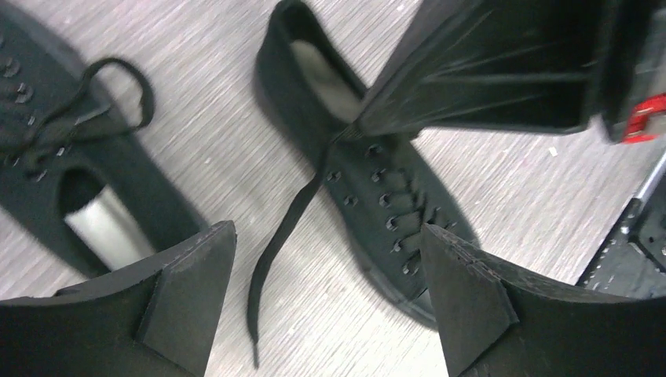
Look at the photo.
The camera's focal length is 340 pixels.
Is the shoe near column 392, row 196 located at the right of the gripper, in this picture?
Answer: Yes.
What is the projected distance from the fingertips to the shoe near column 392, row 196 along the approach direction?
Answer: About 0.054 m.
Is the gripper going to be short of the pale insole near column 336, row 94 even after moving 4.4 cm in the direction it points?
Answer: Yes.
